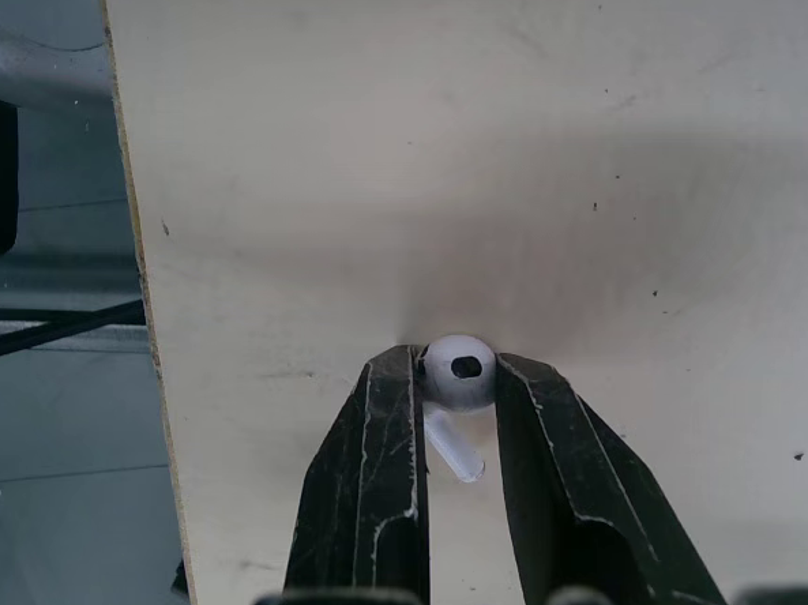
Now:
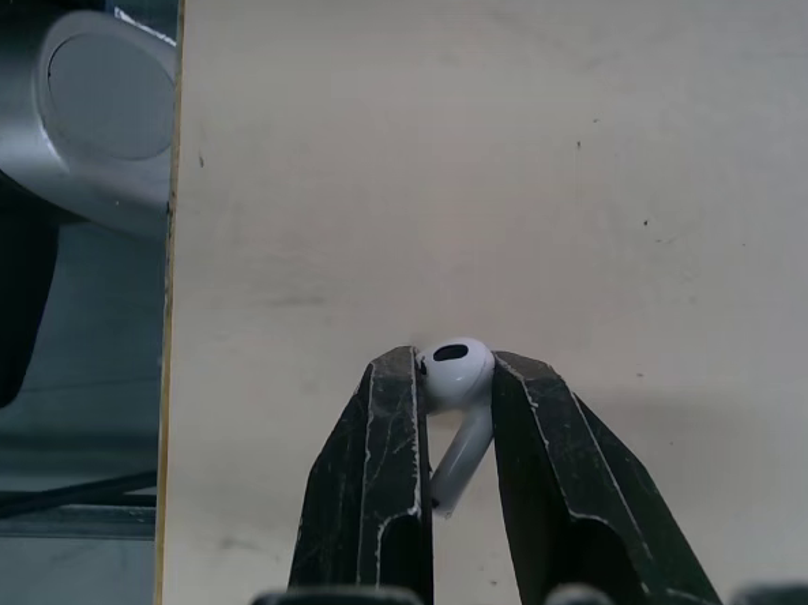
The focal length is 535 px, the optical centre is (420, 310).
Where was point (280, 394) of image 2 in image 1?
[276, 459]
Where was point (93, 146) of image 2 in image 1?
[23, 33]
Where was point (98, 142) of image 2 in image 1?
[28, 27]
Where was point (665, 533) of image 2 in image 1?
on the gripper
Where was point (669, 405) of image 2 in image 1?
hidden
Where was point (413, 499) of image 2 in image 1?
on the gripper
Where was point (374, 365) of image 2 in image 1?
on the gripper
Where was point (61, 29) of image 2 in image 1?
out of view
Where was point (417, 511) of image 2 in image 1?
on the gripper
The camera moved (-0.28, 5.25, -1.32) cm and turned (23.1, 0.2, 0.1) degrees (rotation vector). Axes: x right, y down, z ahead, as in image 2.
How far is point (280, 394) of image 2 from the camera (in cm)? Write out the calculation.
In image 1: (276, 459)
Lens distortion: small
Corrected for the turn = (276, 459) rotated by (-23.1, -0.2, -0.1) degrees = (241, 739)
Disparity in y = 739 - 394 = 345 px
Pixels from centre = 739 - 310 = 429 px
Depth = (focal length * move down - pixels from centre * move ahead) / disparity = (535 * 5.25 - 429 * (-1.32)) / 345 = (2808.75 - (-566.28)) / 345 = 3375.03 / 345 = 9.8 cm
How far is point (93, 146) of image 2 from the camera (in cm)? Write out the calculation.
In image 1: (23, 33)
Lens distortion: small
Corrected for the turn = (23, 33) rotated by (-23.1, -0.2, -0.1) degrees = (64, 270)
Disparity in y = 270 - 146 = 124 px
Pixels from centre = 270 - 310 = -40 px
Depth = (focal length * move down - pixels from centre * move ahead) / disparity = (535 * 5.25 - (-40) * (-1.32)) / 124 = (2808.75 - 52.8) / 124 = 2755.95 / 124 = 22.2 cm
